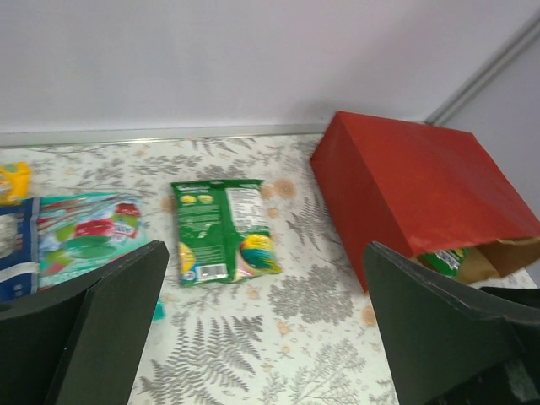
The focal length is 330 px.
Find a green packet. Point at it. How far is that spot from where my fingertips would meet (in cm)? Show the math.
Where the fingertips would meet: pixel (263, 248), depth ~ 14.9 cm
Green packet: pixel (225, 246), depth ~ 43.3 cm
Forward = object depth - fingertip depth = 43.3 - 14.9 = 28.4 cm
Right of the fingertips ~ -5.8 cm
Down from the fingertips ~ 3.4 cm
Distance = sqrt(forward**2 + right**2 + down**2) = sqrt(28.4**2 + (-5.8)**2 + 3.4**2) = 29.2 cm
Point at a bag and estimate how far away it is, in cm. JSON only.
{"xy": [417, 189], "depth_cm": 45.6}
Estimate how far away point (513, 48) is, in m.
0.676
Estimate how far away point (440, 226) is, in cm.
42.5
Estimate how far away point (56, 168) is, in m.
0.432
